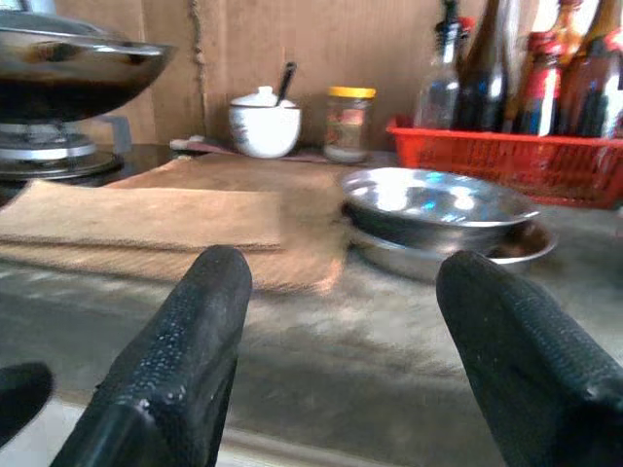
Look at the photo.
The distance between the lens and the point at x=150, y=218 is 12.9 inches.
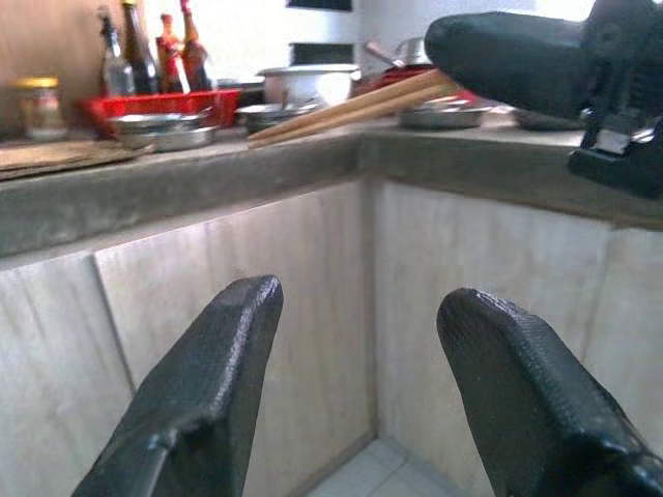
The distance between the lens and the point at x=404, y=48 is 38.9 inches.
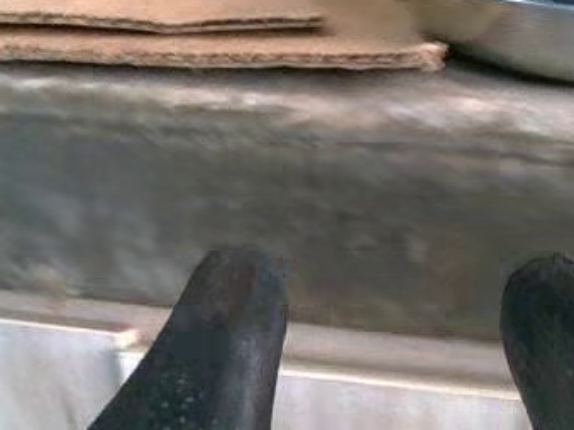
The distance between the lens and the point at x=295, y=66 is 9.3 inches.
